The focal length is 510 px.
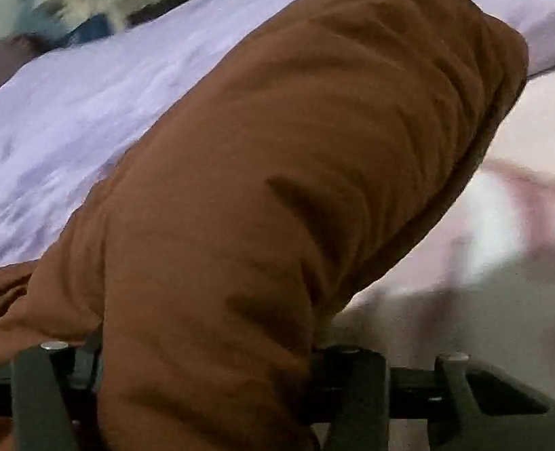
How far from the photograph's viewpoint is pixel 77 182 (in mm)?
715

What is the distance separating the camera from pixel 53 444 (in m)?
0.060

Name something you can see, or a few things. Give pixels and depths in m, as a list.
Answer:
- purple blanket [134, 105]: 0.843 m

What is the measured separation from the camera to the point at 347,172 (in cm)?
11.8

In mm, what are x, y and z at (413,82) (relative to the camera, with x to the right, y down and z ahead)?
(38, -39, 133)

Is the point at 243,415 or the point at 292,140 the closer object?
the point at 243,415

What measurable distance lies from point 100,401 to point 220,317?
29 millimetres

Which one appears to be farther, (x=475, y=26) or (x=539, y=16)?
(x=539, y=16)

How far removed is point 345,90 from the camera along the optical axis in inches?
4.94

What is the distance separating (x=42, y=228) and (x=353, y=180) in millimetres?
696

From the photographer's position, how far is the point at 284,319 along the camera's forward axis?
100 mm

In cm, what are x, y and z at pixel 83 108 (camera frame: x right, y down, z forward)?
(-38.8, -23.7, 95.3)

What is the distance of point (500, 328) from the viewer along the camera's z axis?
0.983 ft

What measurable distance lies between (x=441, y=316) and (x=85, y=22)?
96.06 inches

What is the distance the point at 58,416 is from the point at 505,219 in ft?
1.182

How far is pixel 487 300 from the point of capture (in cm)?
32.1

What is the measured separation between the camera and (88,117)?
911mm
